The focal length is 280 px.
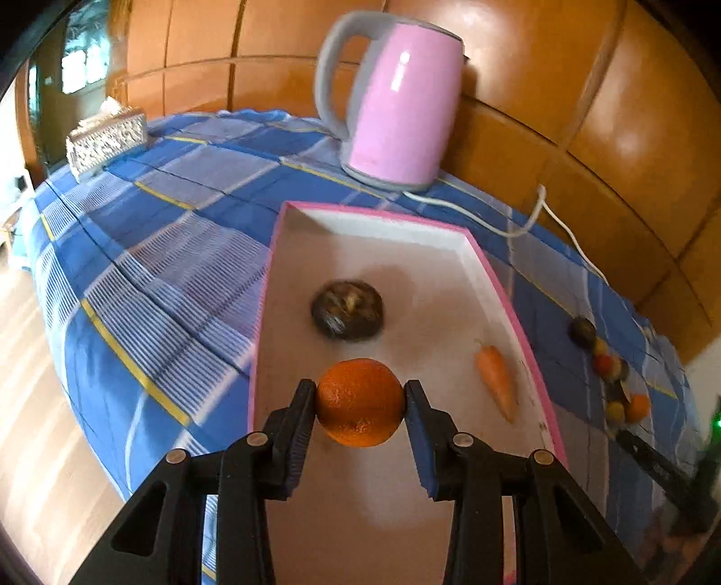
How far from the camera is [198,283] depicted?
188mm

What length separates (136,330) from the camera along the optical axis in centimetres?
15.0

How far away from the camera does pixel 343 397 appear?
95 millimetres

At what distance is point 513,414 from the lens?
0.170 metres

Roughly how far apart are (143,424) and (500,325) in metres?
0.271

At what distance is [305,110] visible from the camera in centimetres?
48.5

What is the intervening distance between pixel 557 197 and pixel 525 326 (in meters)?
0.337

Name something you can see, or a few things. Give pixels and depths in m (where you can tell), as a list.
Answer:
- pink kettle (397,104): 0.251 m
- tissue box (106,142)

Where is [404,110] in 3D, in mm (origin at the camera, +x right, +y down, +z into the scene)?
(54, -236, 256)

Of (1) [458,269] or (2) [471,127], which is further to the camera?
(2) [471,127]

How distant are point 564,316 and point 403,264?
0.736 feet

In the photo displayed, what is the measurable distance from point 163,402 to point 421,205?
0.341 metres

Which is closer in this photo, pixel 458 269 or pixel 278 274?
pixel 278 274

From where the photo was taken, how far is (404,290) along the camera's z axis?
0.225 meters

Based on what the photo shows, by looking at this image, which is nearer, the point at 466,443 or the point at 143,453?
the point at 466,443

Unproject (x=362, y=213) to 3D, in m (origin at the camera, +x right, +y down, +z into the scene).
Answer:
(0.004, -0.091, 0.242)

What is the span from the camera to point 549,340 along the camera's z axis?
9.48 inches

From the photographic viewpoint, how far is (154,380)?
0.135 metres
